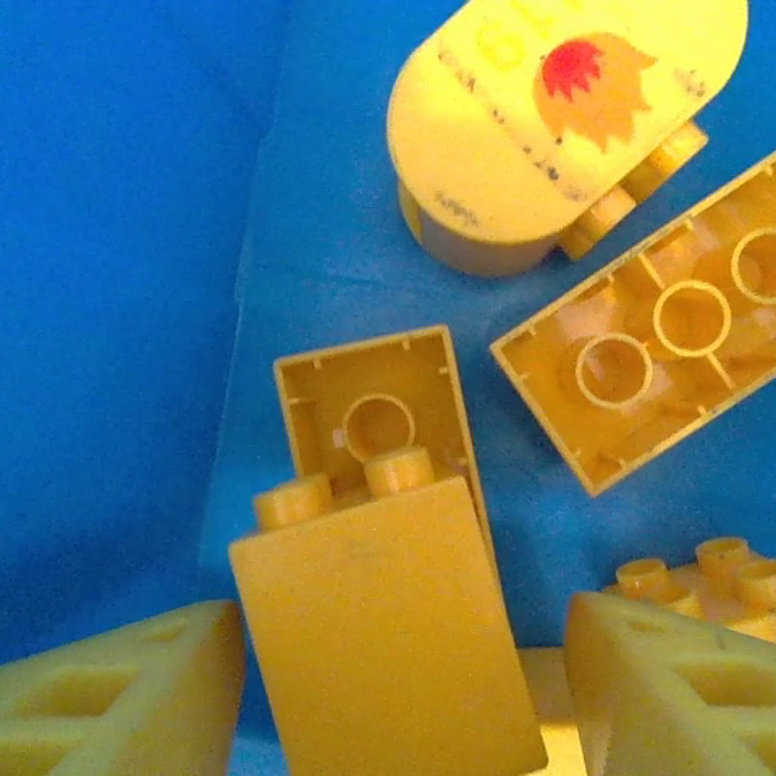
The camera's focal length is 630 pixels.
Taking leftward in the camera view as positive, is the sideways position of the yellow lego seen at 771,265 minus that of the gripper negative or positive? negative
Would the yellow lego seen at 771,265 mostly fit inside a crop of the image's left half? no
